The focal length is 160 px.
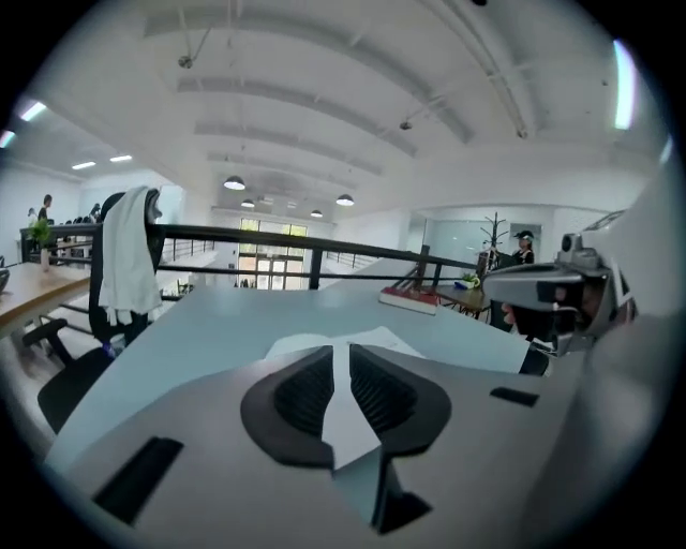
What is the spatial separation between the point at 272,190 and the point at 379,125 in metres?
4.315

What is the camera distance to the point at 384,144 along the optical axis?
337.5 cm

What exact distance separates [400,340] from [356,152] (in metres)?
5.045

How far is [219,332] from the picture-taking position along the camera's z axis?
350 millimetres

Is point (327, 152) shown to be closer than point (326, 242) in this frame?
No

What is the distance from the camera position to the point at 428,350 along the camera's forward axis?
40.7cm

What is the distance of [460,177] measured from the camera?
2.786 metres

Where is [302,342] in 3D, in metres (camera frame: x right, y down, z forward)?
(-0.098, 0.180, 0.379)

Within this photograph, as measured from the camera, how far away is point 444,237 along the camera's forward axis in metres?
4.606

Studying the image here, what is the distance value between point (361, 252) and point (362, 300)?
1.510ft

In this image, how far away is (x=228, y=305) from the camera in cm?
51.8

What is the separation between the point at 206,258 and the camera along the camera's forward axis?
15.288 ft

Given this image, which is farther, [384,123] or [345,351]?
[384,123]

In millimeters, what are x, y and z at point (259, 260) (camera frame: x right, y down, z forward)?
(-3482, -450, 6432)

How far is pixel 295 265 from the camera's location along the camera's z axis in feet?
23.340

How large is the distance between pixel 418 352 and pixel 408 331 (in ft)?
0.404

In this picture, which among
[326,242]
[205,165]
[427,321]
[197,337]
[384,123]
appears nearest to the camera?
[197,337]

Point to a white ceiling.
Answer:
(354,87)
